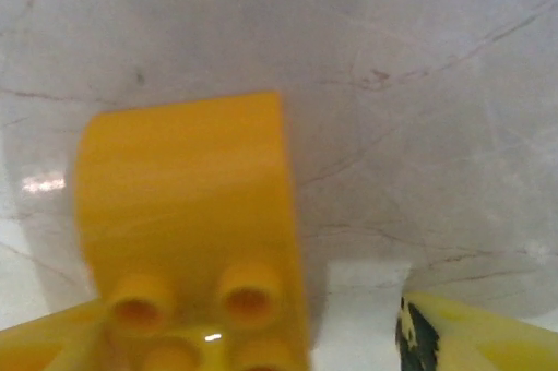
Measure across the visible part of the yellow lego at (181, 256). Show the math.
Real span: about 3.3 cm
Edges: (91, 268), (296, 242)
Apparent span = sqrt((296 - 91)^2 + (268 - 242)^2) = 207 px
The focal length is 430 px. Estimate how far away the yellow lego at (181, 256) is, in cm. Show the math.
Distance from the camera = focal length * real span / apparent span = 430 * 3.3 / 207 = 6.9 cm
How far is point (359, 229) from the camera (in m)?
0.083
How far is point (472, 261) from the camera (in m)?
0.086
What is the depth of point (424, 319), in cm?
7.7
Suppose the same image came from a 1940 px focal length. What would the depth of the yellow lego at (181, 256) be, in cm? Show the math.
Distance from the camera = focal length * real span / apparent span = 1940 * 3.3 / 207 = 30.9 cm
